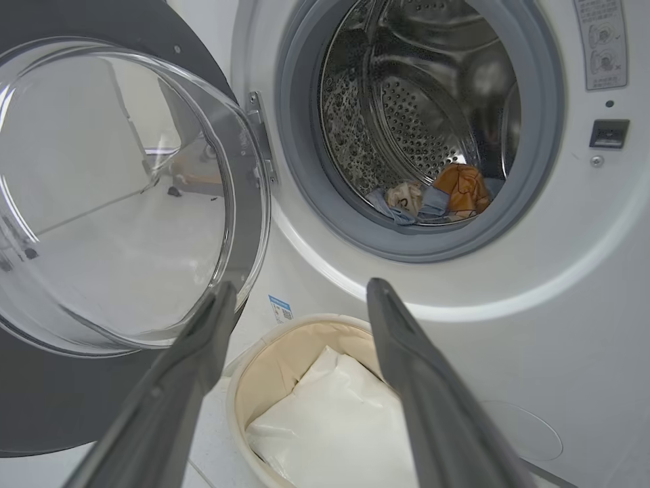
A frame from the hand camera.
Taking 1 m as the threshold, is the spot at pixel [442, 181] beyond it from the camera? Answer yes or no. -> No.
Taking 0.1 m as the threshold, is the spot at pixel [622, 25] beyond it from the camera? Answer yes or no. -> Yes.
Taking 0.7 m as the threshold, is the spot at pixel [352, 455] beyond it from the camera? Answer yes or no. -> No.
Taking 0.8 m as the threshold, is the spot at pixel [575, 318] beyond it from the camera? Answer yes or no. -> No.
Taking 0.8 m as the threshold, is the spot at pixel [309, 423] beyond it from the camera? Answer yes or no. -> No.
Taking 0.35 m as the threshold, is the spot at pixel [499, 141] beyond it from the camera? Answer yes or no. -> Yes.
